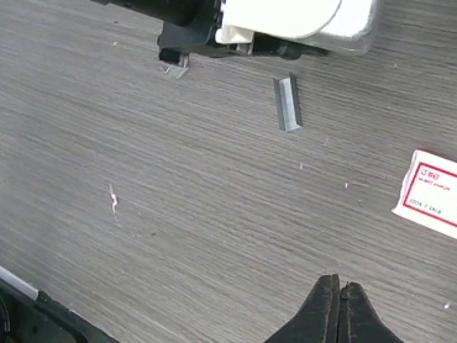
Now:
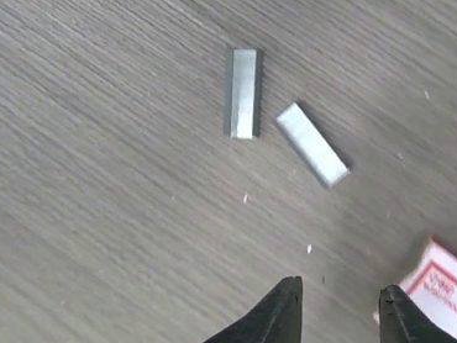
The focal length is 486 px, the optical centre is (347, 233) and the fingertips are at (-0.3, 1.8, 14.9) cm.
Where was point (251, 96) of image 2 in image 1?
[292, 103]
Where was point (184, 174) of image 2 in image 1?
[263, 164]
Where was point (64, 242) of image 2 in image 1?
[201, 230]
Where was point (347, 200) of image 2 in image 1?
[362, 146]
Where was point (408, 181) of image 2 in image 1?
[397, 121]
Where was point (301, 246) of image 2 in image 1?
[341, 185]
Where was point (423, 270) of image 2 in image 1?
[415, 170]
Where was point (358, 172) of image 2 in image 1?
[365, 126]
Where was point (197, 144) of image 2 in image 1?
[267, 143]
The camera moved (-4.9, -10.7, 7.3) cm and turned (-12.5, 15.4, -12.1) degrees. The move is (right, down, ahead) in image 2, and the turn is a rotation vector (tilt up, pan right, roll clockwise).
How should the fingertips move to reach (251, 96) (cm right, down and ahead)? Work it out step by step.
In image 1: (292, 103)
Lens distortion: small
Corrected for the turn = (292, 103) rotated by (12.5, -15.4, 12.1) degrees = (187, -59)
Shift in y = -59 − 96 = -155 px
Pixels from centre = -59 − 233 = -292 px
Depth = (focal length × move down − pixels from centre × move ahead) / shift = (486 × (-10.7) − (-292) × 7.3) / (-155) = (-5200.2 − (-2131.6)) / (-155) = -3068.6 / (-155) = 19.8 cm
Right of the camera = (x − centre x) × depth / focal length = (251 − 347) × 19.8 / 486 = -3.9 cm
Down from the camera = (y − centre y) × depth / focal length = (96 − 233) × 19.8 / 486 = -5.6 cm
From the fingertips = (right, down, depth) − fingertips = (-3.9, -5.6, 19.8) − (-0.3, 1.8, 14.9) = (-3.6, -7.4, 4.9) cm
Between the fingers? no
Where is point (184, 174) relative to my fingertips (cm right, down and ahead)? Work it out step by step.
In image 1: (263, 164)
Lens distortion: small
Corrected for the turn = (263, 164) rotated by (12.5, -15.4, 12.1) degrees = (140, 5)
Shift in y = 5 − 174 = -169 px
Pixels from centre = 5 − 233 = -228 px
Depth = (focal length × move down − pixels from centre × move ahead) / shift = (486 × (-10.7) − (-228) × 7.3) / (-169) = (-5200.2 − (-1664.4)) / (-169) = -3535.8 / (-169) = 20.9 cm
Right of the camera = (x − centre x) × depth / focal length = (184 − 347) × 20.9 / 486 = -7.0 cm
Down from the camera = (y − centre y) × depth / focal length = (174 − 233) × 20.9 / 486 = -2.5 cm
From the fingertips = (right, down, depth) − fingertips = (-7.0, -2.5, 20.9) − (-0.3, 1.8, 14.9) = (-6.7, -4.3, 6.0) cm
Between the fingers? no
